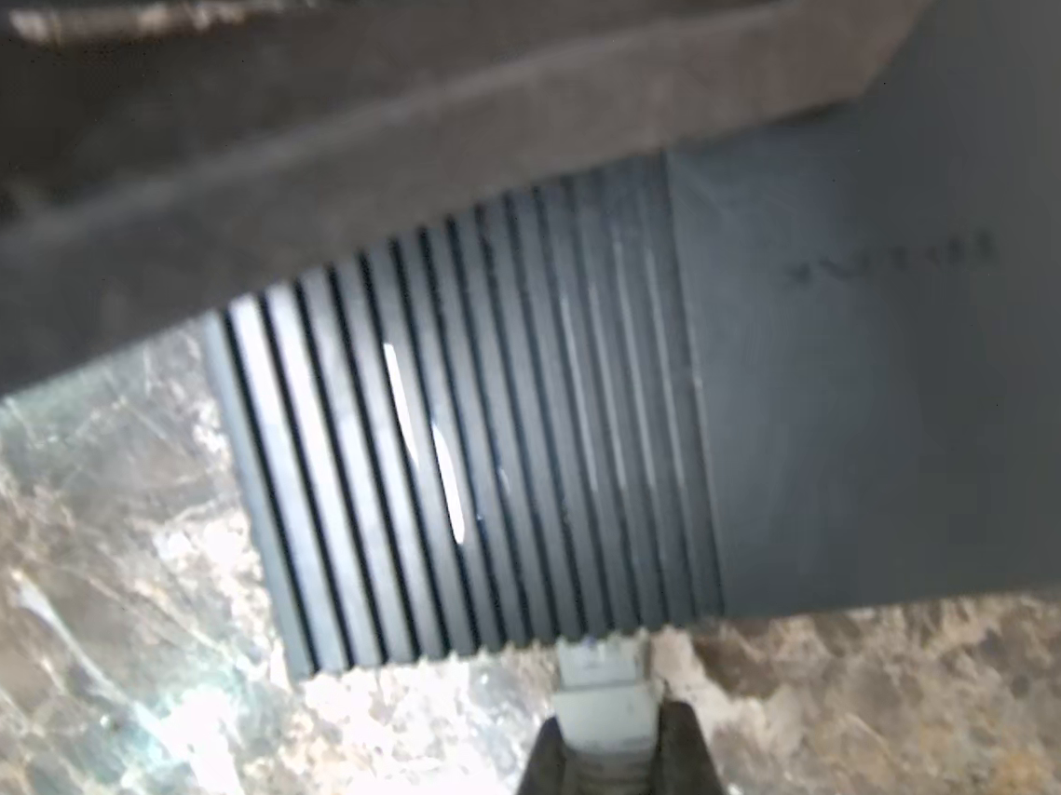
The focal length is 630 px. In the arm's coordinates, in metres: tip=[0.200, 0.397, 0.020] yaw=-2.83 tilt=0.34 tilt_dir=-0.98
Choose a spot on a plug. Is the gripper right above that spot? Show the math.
Plug: pixel (602, 695)
Spot straight below the gripper: (612, 739)
Offset right in the picture ≈ 0.000 m
Offset up in the picture ≈ 0.013 m
Picture right, in the arm's axes = (cos(yaw), sin(yaw)) = (cos(-2.83), sin(-2.83)) = (-0.952, -0.307)
Picture up, in the arm's axes = (-sin(yaw), cos(yaw)) = (0.307, -0.952)
Move = offset right × picture right + offset up × picture up = 0.000 × (-0.952, -0.307) + 0.013 × (0.307, -0.952) = (0.004, -0.012) m
Target = tip + move = (0.200, 0.397) + (0.004, -0.012) = (0.204, 0.385) m
Distance to move = √(0.004² + (-0.012)²) = 0.013 m
Lined up (within 0.02 m)? 0.013 < 0.02, so yes
